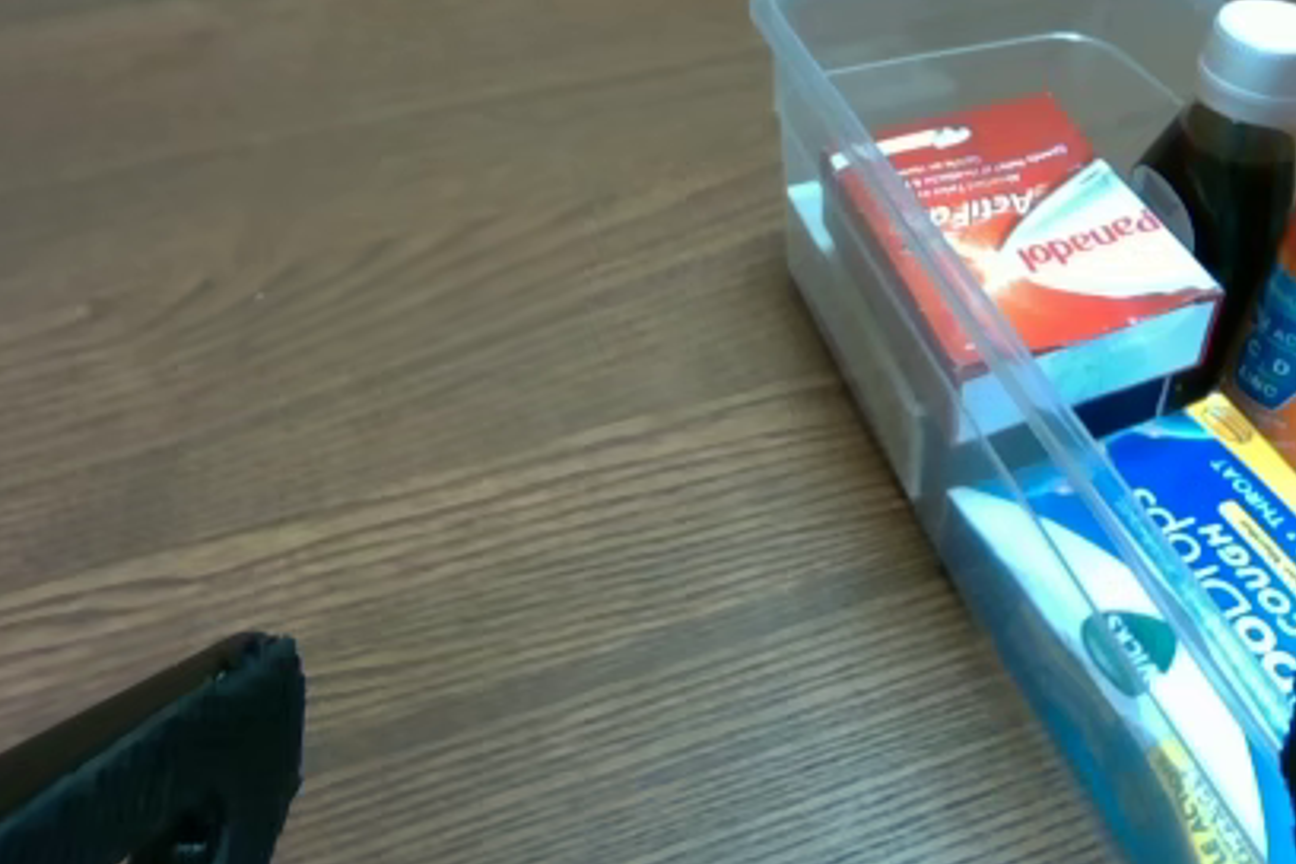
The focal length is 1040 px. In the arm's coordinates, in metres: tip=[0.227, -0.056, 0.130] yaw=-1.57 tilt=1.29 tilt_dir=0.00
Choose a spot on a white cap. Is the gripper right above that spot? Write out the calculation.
White cap: at (1272, 46)
Spot straight below the gripper: below the image
Error right in the image ≈ 0.115 m
Error up in the image ≈ 0.180 m
Image right, in the arm's axes = (cos(yaw), sin(yaw)) = (cos(-1.57), sin(-1.57)) = (0.001, -1.000)
Image up, in the arm's axes = (-sin(yaw), cos(yaw)) = (1.000, 0.001)
Move = error right · image right + error up · image up = 0.115 · (0.001, -1.000) + 0.180 · (1.000, 0.001) = (0.180, -0.115) m
Target = tip + move = (0.227, -0.056) + (0.180, -0.115) = (0.407, -0.171) m
Distance to move = √(0.180² + (-0.115)²) = 0.214 m
Lined up (within 0.02 m)? 0.214 ≥ 0.02, so no
